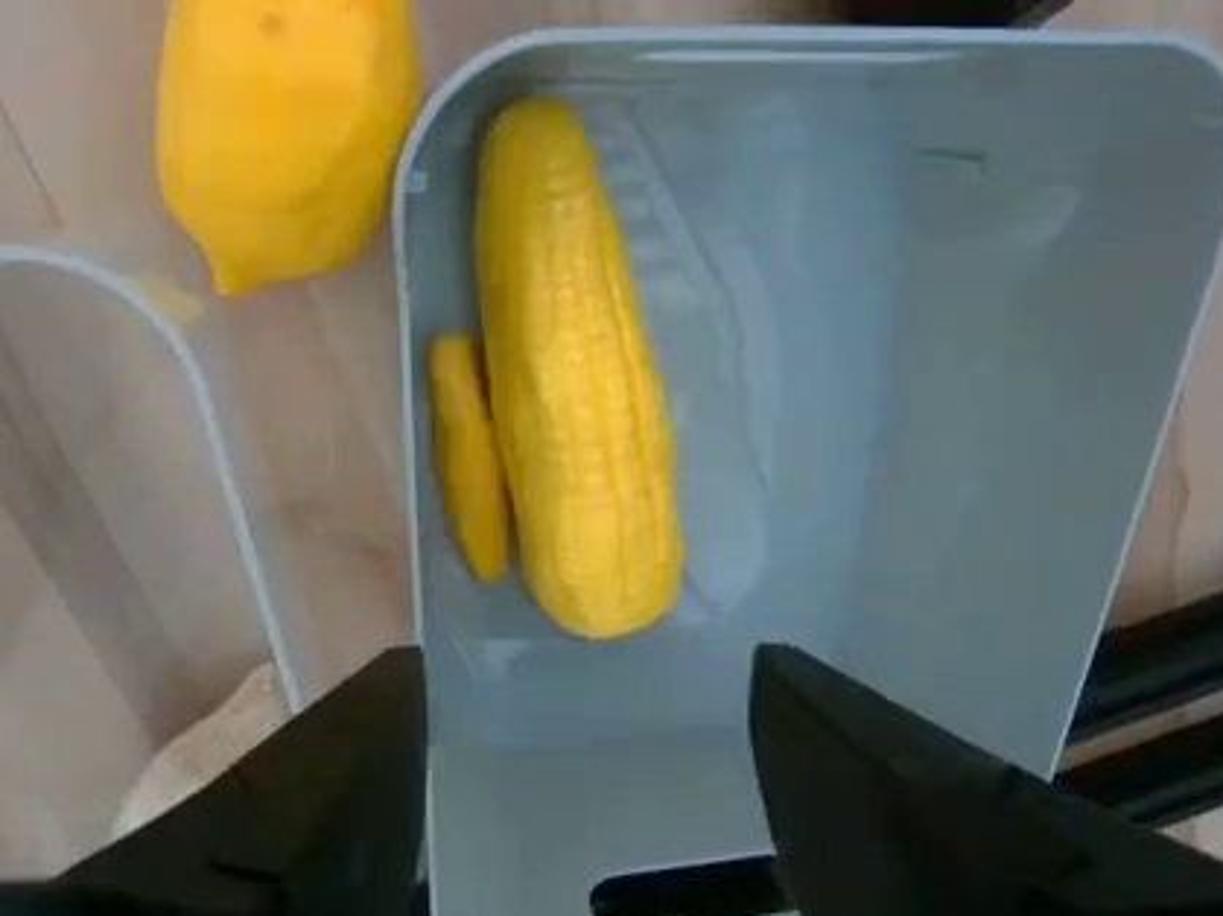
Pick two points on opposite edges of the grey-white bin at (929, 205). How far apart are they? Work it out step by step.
Actual size: about 15.5 cm
Opposite edges: (414, 517), (1141, 505)
Size in pixels = sqrt((1141 - 414)^2 + (517 - 505)^2) = 727 px
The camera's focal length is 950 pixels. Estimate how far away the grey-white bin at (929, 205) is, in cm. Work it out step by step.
Depth = focal length * actual size / size in pixels = 950 * 15.5 / 727 = 20.3 cm
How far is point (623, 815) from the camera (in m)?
0.260
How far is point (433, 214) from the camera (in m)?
0.206
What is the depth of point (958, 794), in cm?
6.9
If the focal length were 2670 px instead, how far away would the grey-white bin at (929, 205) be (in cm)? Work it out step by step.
Depth = focal length * actual size / size in pixels = 2670 * 15.5 / 727 = 56.9 cm
